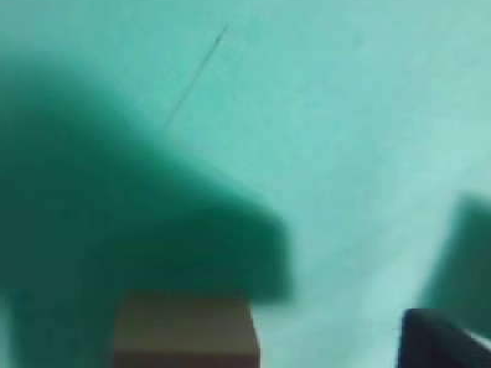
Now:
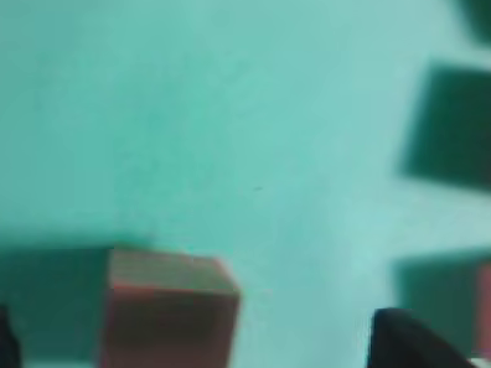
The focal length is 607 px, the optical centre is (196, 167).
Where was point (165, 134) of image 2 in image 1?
out of view
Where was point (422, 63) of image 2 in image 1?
out of view
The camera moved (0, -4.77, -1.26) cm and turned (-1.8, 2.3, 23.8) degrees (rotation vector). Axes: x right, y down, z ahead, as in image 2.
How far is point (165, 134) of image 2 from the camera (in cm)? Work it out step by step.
In image 1: out of view, so can't triangulate
Estimated depth ≈ 15.3 cm
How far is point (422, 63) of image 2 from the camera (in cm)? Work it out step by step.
In image 1: out of view, so can't triangulate
Estimated depth ≈ 15.7 cm
